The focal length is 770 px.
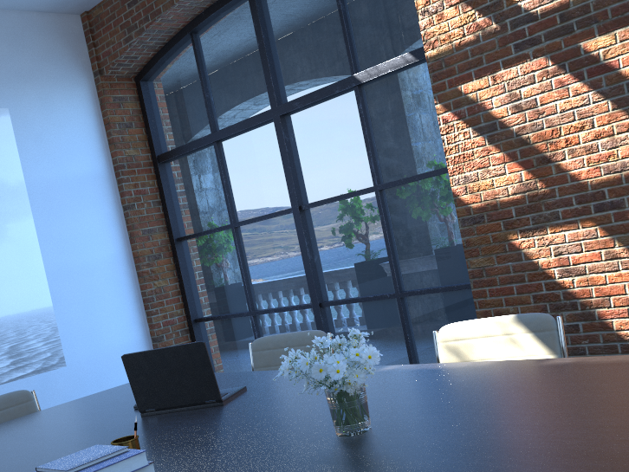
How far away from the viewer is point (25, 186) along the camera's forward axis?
22.3 ft

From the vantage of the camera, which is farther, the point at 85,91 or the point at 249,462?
the point at 85,91

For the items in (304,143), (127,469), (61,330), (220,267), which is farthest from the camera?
(220,267)

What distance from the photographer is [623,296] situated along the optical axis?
4.29m

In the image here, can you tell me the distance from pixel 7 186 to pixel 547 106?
15.1 feet

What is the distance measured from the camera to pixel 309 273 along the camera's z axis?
21.2 ft

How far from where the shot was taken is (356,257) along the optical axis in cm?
618

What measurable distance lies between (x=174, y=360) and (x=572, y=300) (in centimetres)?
250

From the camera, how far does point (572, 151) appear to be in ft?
14.4

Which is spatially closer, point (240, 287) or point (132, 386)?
point (132, 386)

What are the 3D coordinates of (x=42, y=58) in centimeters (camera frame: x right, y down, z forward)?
(-251, -164, 713)

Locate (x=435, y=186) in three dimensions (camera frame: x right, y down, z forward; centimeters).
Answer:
(86, -35, 559)

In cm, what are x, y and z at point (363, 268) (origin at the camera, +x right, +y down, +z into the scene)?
(39, 26, 614)

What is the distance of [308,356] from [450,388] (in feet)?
2.02

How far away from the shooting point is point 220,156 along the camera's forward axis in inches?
279

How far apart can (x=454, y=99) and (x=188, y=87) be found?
325 cm

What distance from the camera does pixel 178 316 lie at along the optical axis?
762cm

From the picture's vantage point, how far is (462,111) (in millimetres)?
4818

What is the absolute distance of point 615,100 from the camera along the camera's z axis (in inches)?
165

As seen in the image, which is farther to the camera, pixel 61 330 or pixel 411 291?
pixel 61 330

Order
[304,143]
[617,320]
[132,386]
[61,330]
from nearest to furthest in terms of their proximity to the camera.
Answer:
[132,386]
[617,320]
[304,143]
[61,330]

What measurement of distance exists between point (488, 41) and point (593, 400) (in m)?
3.02

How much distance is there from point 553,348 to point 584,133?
5.57 ft
